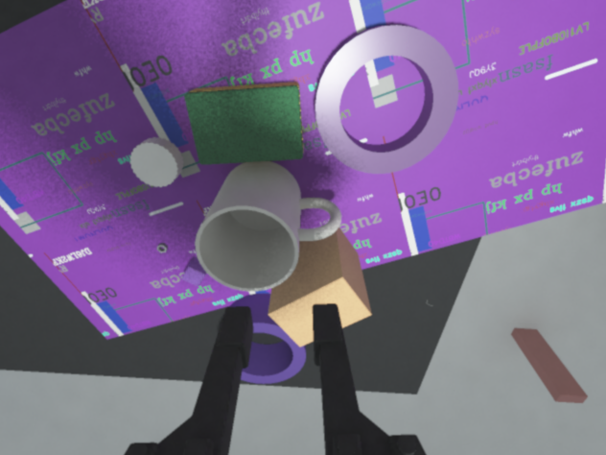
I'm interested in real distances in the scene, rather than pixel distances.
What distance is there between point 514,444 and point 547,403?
45.4cm

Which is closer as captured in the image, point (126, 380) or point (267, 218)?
point (267, 218)

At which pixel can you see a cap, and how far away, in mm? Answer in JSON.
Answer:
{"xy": [156, 161], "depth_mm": 309}

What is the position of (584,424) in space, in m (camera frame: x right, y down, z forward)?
(1.736, 1.213, 2.084)

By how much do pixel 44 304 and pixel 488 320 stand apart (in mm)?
1764

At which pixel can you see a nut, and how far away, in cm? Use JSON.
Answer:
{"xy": [162, 250], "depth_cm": 37.7}

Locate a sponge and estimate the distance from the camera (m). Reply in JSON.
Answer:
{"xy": [246, 123], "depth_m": 0.281}

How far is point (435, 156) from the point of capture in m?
0.322

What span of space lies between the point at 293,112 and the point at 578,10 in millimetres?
233

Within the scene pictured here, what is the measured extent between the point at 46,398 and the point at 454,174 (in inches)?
102.04

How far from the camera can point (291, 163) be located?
0.327 meters

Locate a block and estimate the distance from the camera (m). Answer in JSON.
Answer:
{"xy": [194, 273], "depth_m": 0.370}

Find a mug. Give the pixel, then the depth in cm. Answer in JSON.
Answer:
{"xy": [256, 236], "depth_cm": 35.0}

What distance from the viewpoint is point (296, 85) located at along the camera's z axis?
26.9cm

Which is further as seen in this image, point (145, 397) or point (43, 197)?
point (145, 397)

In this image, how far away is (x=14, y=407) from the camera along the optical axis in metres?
2.057

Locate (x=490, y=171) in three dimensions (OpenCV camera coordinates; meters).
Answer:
(0.182, -0.055, 0.328)

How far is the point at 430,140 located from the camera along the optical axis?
29.0cm

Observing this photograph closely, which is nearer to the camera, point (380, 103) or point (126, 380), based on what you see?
point (380, 103)

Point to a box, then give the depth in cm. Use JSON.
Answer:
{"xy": [320, 282], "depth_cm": 28.9}

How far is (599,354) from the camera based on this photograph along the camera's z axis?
1760 mm

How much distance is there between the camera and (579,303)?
1584 millimetres

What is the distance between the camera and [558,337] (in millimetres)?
1699
